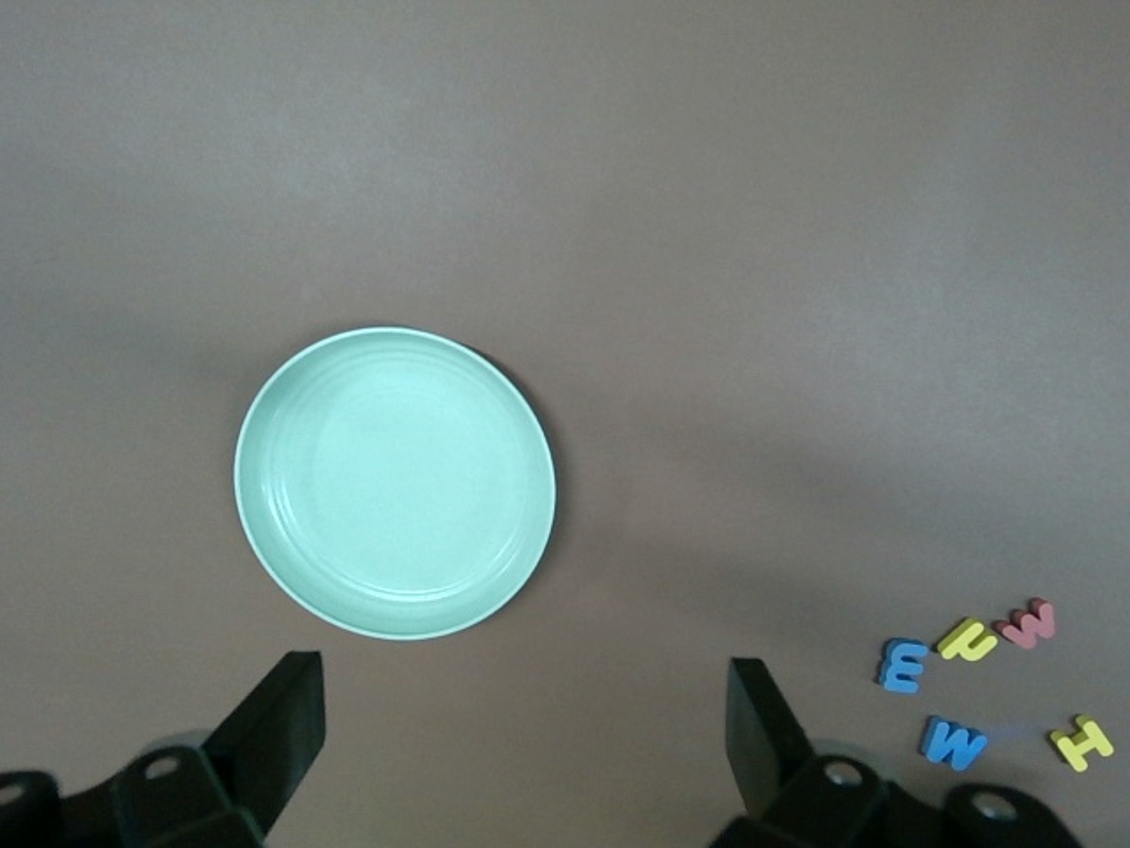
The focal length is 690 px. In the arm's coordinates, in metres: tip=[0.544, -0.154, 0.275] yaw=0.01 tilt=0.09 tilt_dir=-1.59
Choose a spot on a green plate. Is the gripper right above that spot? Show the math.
Green plate: at (396, 481)
Where the gripper would land: (554, 463)
Error right in the picture ≈ -0.103 m
Error up in the picture ≈ -0.016 m
Picture right, in the arm's axes = (cos(yaw), sin(yaw)) = (cos(0.01), sin(0.01)) = (1.000, 0.010)
Picture up, in the arm's axes = (-sin(yaw), cos(yaw)) = (-0.010, 1.000)
Move = error right · picture right + error up · picture up = -0.103 · (1.000, 0.010) + (-0.016) · (-0.010, 1.000) = (-0.103, -0.017) m
New position = tip + move = (0.544, -0.154) + (-0.103, -0.017) = (0.441, -0.171) m
Distance to move = √((-0.103)² + (-0.017)²) = 0.104 m
Lined up (within 0.02 m)? 0.104 ≥ 0.02, so no
